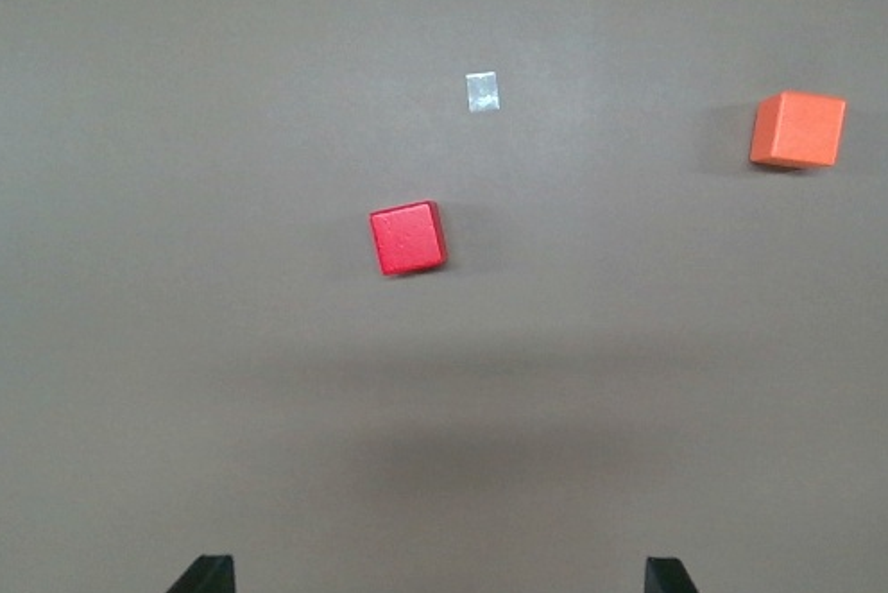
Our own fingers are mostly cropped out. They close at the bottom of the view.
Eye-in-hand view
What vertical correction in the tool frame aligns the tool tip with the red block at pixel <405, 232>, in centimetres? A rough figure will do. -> up: 9 cm
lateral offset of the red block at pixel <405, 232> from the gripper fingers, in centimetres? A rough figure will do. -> left: 5 cm
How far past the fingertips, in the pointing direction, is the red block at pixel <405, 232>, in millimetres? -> approx. 374 mm
